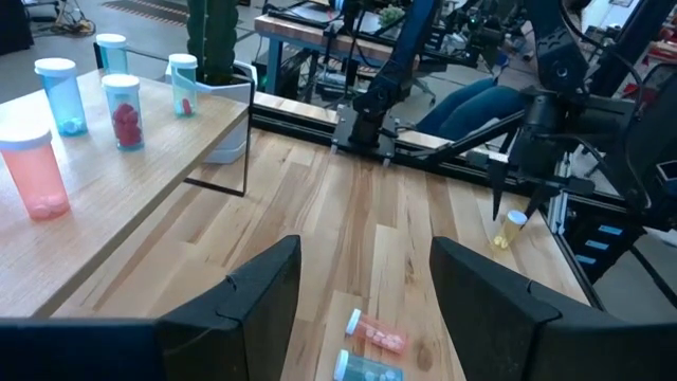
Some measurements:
Shifting the gripper to the camera's right: is that moving closer to the pink bottle at (26, 149)?
=> no
To move the pink bottle at (26, 149) away from the middle of the image, do I slide it right or left?
=> left
